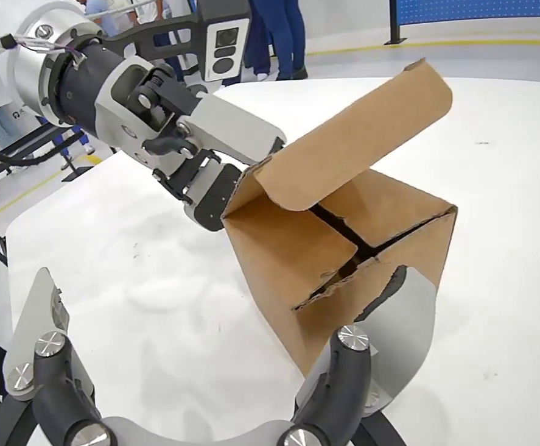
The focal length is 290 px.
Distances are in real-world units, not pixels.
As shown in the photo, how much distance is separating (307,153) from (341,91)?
1.417ft

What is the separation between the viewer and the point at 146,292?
253 mm

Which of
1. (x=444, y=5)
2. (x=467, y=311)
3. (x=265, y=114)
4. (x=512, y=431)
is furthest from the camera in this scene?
(x=444, y=5)

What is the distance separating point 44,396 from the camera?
2.24 inches

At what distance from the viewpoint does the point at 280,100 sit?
532 millimetres

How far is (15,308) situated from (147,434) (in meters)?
0.356

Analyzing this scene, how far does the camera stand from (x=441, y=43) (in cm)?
260.8

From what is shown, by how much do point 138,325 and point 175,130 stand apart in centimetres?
16.4

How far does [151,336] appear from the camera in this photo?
0.214 metres

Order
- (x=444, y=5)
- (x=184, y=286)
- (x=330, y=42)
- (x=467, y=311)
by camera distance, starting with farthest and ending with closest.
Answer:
(x=330, y=42)
(x=444, y=5)
(x=184, y=286)
(x=467, y=311)

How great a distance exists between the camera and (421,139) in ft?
1.104

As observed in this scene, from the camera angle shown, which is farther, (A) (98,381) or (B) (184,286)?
(B) (184,286)

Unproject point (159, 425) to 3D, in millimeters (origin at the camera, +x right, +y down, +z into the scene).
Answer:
(-68, 126, 160)

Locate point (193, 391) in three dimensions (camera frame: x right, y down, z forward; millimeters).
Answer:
(-50, 110, 174)

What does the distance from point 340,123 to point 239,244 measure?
0.073 meters

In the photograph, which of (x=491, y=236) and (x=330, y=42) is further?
(x=330, y=42)

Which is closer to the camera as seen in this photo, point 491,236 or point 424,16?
point 491,236

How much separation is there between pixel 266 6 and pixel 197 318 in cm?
239.0

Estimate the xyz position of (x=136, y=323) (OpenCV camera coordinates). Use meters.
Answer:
(-0.116, 0.087, 0.226)

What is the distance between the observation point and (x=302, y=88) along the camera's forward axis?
0.552 m

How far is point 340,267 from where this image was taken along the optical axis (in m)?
0.122

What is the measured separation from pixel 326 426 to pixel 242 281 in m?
0.181

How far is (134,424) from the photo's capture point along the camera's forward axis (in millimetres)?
56
